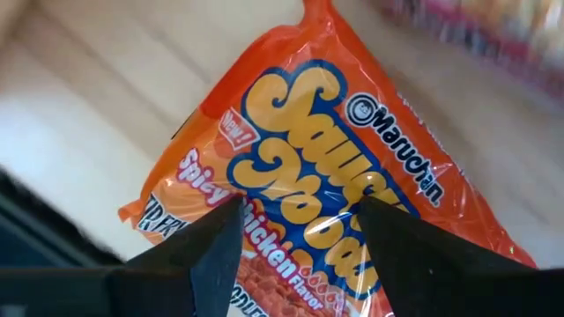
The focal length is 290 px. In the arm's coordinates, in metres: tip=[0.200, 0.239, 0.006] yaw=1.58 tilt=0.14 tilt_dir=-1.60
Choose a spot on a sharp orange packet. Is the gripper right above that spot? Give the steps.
Sharp orange packet: pixel (325, 176)
Spot straight below the gripper: (310, 207)
Gap right in the image ≈ 0.004 m
Gap up in the image ≈ 0.015 m
Image right, in the arm's axes = (cos(yaw), sin(yaw)) = (cos(1.58), sin(1.58)) = (-0.009, 1.000)
Image up, in the arm's axes = (-sin(yaw), cos(yaw)) = (-1.000, -0.009)
Move = gap right × image right + gap up × image up = 0.004 × (-0.009, 1.000) + 0.015 × (-1.000, -0.009) = (-0.015, 0.004) m
New position = tip + move = (0.200, 0.239) + (-0.015, 0.004) = (0.185, 0.243) m
Distance to move = √((-0.015)² + 0.004²) = 0.016 m
Lined up (within 0.02 m)? 0.016 < 0.02, so yes
